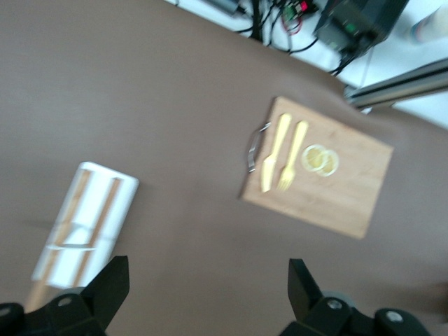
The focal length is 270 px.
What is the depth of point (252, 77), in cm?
59.2
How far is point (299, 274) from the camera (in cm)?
13.0
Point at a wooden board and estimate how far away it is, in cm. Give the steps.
Pixel: (337, 202)
Opposite edges: (301, 219), (336, 121)
Span in pixels = sqrt((336 - 301)^2 + (219 - 121)^2) = 104 px
True span ≈ 24.5 cm
Distance = focal length * true span / span in pixels = 270 * 24.5 / 104 = 63.6 cm
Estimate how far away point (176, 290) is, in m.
0.571
